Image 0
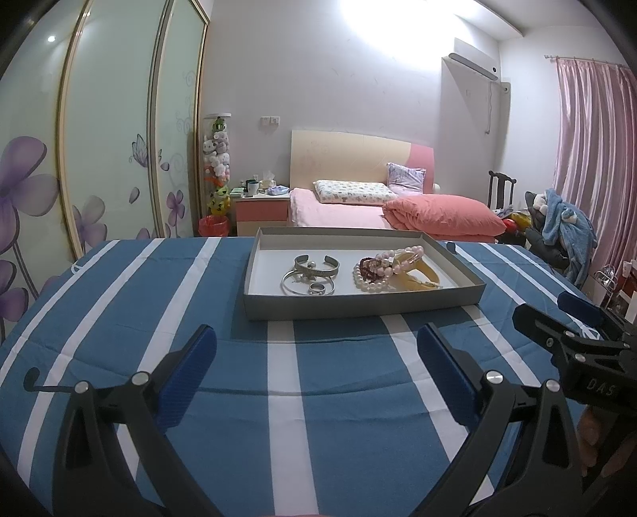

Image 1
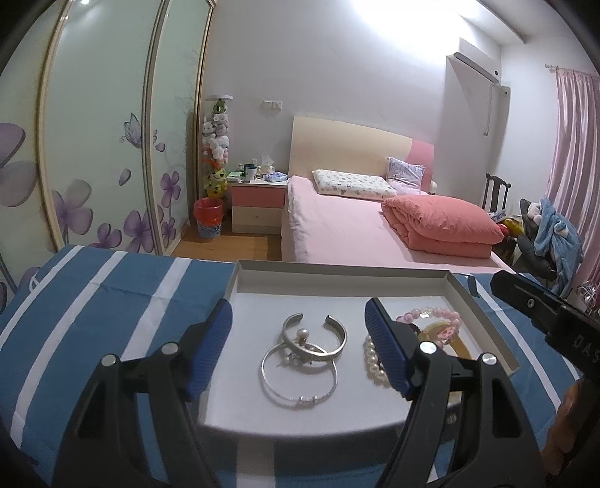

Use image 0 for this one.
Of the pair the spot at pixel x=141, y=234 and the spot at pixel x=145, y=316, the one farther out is the spot at pixel x=141, y=234.
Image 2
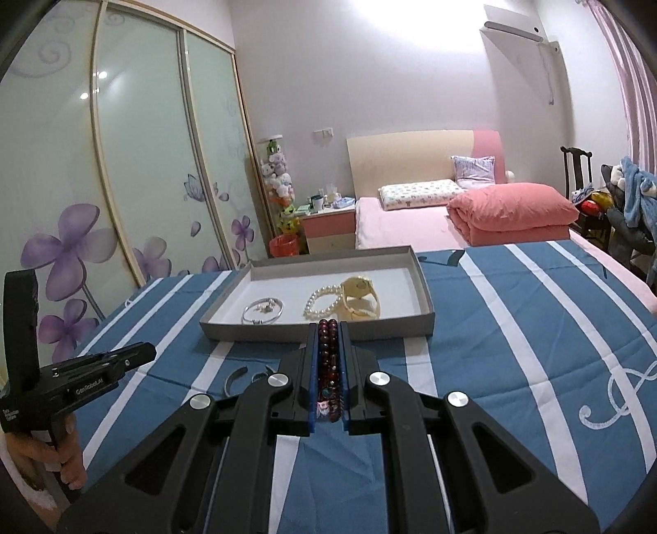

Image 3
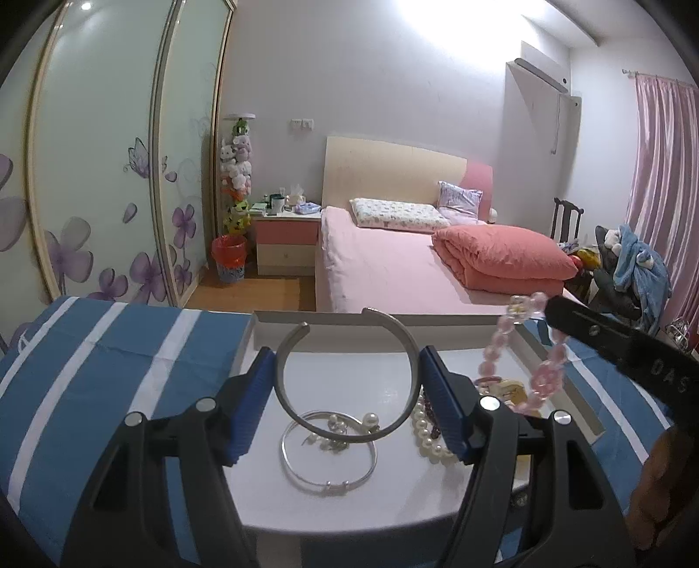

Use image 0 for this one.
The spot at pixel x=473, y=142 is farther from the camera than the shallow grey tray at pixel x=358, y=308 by 1.99 metres.
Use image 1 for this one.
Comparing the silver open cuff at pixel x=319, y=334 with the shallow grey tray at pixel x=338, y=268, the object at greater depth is the shallow grey tray.
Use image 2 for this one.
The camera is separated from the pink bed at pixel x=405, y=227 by 1.46 metres.
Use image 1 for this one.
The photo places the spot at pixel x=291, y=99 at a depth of 1.76 metres.
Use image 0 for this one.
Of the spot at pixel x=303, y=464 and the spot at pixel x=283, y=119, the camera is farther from the spot at pixel x=283, y=119.
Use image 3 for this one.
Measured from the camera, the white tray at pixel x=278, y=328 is 0.27 metres away.
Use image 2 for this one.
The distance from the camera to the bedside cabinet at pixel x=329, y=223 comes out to 2.08 metres.
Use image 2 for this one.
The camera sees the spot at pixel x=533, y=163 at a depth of 1.81 metres.
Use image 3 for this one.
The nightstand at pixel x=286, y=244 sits 1.83 metres from the camera.
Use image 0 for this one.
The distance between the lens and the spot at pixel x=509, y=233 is 1.84 metres.
